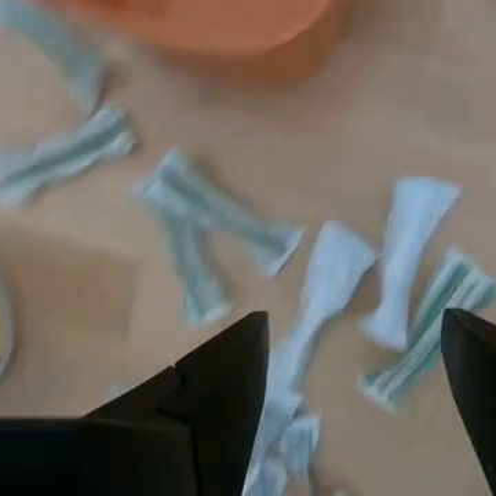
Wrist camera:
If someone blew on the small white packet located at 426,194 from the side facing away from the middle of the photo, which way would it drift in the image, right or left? left
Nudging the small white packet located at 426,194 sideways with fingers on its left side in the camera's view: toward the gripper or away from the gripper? away from the gripper
